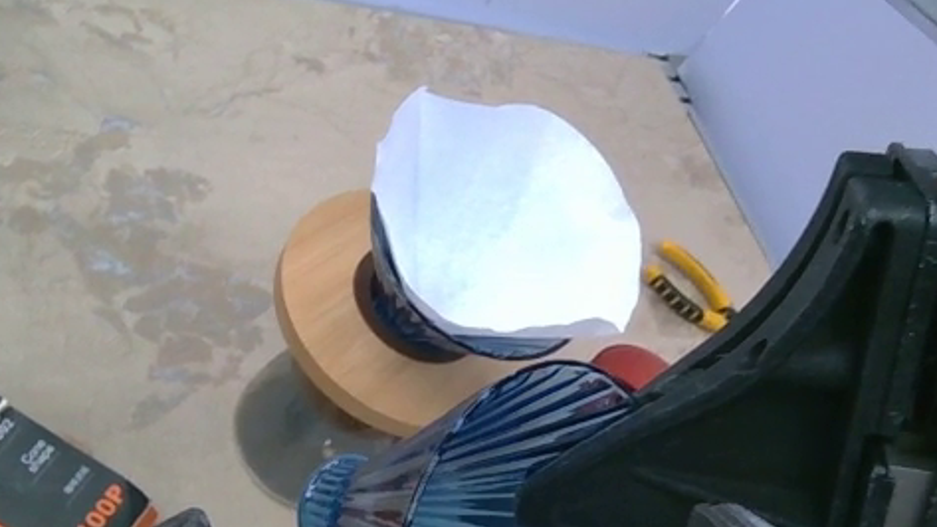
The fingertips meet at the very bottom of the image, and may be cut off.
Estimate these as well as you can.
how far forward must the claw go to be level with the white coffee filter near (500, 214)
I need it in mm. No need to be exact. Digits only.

166

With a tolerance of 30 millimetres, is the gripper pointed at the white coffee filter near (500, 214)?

no

